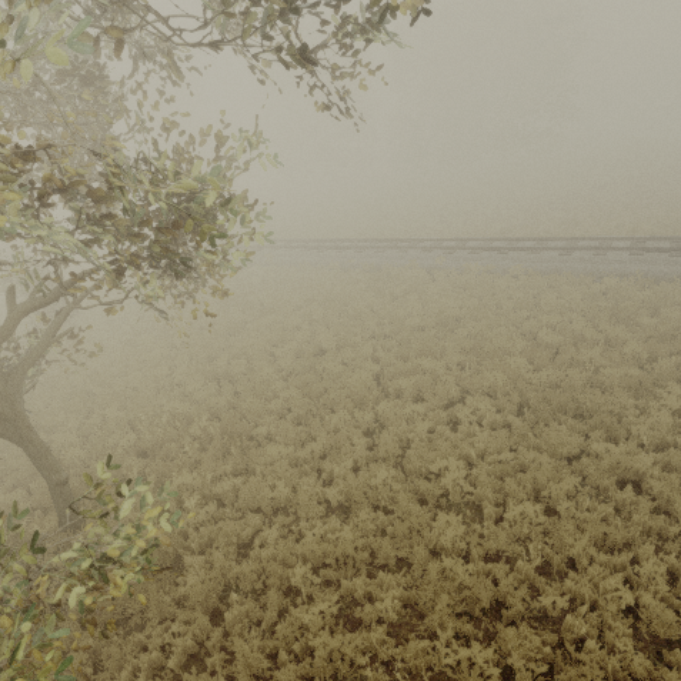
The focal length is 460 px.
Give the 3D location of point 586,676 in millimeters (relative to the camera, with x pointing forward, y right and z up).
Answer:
(5737, 3076, -4241)

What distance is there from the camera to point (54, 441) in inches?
443

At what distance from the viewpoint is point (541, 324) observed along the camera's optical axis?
14.6 meters

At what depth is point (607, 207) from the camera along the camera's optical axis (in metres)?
27.4

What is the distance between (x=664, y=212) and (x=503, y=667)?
2763cm

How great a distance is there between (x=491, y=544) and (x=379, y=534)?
1.93 meters

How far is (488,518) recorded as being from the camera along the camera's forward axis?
800cm

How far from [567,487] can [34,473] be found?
1182cm

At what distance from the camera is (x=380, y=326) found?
16918 mm

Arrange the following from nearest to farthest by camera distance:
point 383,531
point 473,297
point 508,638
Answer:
point 508,638
point 383,531
point 473,297

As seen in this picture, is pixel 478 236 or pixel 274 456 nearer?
pixel 274 456

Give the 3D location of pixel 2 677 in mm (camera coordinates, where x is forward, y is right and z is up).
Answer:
(3576, -2888, -2872)

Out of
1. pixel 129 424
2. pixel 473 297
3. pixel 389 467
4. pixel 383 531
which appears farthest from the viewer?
pixel 473 297

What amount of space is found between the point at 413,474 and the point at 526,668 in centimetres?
399

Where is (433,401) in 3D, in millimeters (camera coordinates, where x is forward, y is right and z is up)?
(11508, 2277, -1561)

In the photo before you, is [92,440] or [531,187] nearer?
[92,440]

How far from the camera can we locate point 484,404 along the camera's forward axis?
1090 cm

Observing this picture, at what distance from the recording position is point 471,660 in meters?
5.70

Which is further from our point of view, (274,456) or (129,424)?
(129,424)

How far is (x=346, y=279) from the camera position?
2235 centimetres
